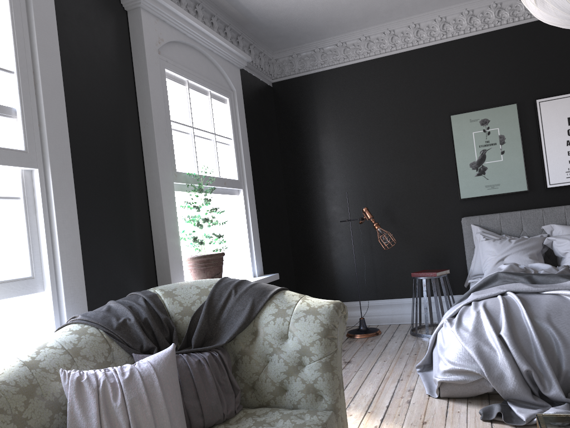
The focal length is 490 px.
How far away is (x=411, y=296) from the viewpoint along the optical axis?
254 inches

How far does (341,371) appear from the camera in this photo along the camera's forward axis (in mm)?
2680

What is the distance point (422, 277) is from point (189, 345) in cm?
363

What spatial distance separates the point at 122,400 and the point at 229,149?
3621mm

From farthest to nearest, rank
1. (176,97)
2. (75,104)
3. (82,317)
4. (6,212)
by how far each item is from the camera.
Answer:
(176,97) → (75,104) → (6,212) → (82,317)

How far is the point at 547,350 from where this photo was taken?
11.1 feet

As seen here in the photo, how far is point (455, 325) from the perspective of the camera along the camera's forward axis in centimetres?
376

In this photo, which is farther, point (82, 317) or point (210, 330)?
point (210, 330)

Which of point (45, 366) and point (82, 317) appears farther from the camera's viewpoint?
point (82, 317)

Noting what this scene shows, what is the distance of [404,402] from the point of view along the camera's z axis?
369 centimetres

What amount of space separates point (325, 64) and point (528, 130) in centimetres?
272

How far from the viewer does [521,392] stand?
3.24 meters

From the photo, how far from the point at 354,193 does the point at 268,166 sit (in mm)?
1226

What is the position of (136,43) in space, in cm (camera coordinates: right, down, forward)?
(-122, -147, 403)

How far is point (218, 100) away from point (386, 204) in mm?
2652

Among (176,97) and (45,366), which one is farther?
(176,97)

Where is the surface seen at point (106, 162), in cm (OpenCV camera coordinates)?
(-131, -45, 361)

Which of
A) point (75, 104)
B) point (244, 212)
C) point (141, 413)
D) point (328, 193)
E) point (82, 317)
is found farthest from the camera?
point (328, 193)

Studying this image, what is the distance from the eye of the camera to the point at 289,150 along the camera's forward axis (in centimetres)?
702

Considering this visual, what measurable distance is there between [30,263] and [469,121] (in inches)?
205

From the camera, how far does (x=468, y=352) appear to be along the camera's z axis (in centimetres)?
354

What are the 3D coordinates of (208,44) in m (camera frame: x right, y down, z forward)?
(-0.77, -1.80, 4.98)

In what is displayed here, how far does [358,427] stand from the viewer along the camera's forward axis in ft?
11.0
